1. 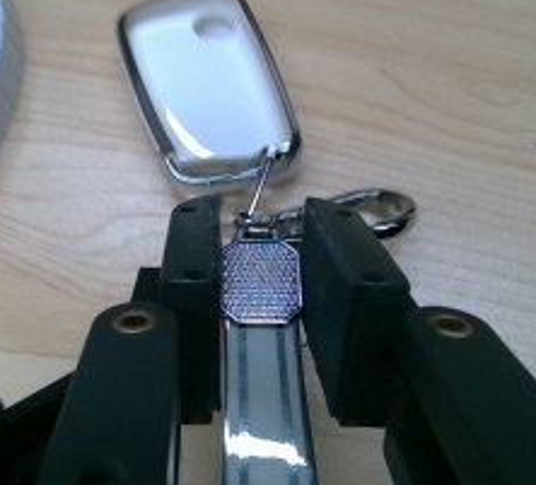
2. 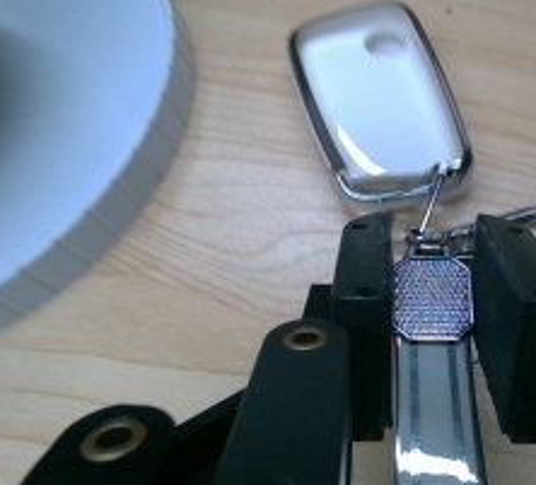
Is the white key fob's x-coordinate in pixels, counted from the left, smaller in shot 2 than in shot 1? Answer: no
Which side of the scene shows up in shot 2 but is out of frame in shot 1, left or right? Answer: left
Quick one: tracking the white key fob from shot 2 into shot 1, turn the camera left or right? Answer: left
